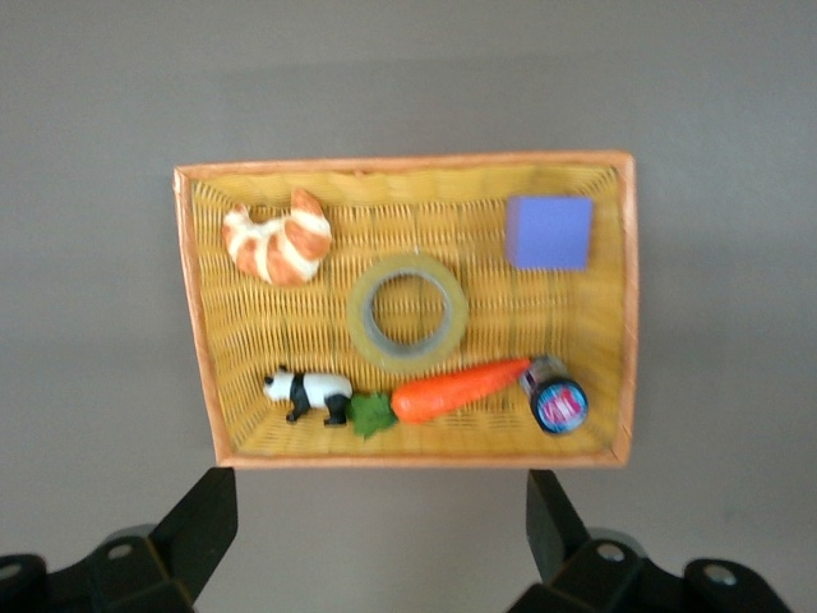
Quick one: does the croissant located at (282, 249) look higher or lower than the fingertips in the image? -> In the image, the croissant located at (282, 249) appears higher than the fingertips.
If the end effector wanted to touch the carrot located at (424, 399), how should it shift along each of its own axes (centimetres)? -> The TCP reaches the carrot located at (424, 399) after a tool-frame translation of 2.1 cm to the right, 5.0 cm down and 31.4 cm forward.
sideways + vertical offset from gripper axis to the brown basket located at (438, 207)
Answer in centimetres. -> The sideways and vertical offset from the gripper's axis to the brown basket located at (438, 207) is 3.5 cm to the right and 13.5 cm up.
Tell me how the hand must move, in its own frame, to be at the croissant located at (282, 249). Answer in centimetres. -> The TCP reaches the croissant located at (282, 249) after a tool-frame translation of 10.7 cm to the left, 9.3 cm up and 28.9 cm forward.
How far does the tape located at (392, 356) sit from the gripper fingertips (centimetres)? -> Distance is 29.9 cm.
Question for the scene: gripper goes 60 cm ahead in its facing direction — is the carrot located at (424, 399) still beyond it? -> no
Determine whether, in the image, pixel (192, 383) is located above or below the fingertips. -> In the image, pixel (192, 383) is above the fingertips.
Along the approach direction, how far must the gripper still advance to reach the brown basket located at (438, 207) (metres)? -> Approximately 0.328 m.
